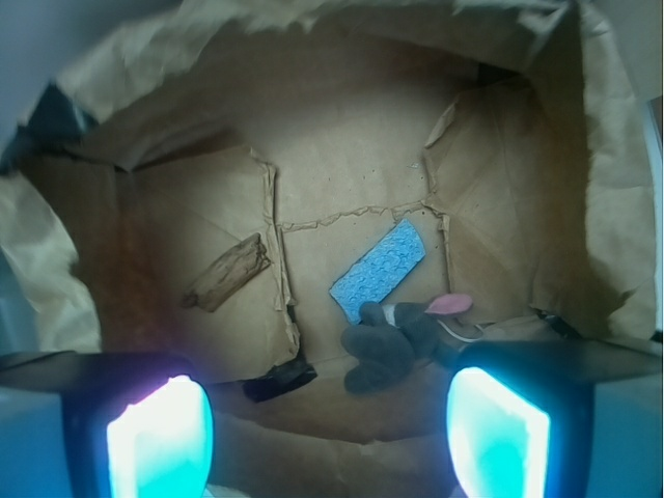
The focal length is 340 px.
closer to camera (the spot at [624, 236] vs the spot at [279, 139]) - The spot at [624, 236].
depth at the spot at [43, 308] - 4.9 in.
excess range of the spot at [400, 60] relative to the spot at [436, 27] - 2.3 in.
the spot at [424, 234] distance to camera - 8.3 in.
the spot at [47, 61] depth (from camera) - 8.3 in.
